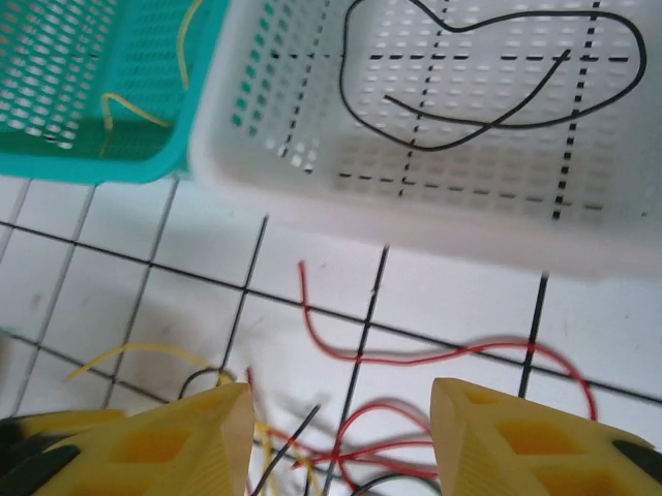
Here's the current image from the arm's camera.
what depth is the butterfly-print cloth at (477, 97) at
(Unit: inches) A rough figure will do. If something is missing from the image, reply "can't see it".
can't see it
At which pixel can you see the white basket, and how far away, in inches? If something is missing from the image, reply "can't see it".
(465, 222), 6 inches
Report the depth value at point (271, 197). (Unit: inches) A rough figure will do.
8 inches
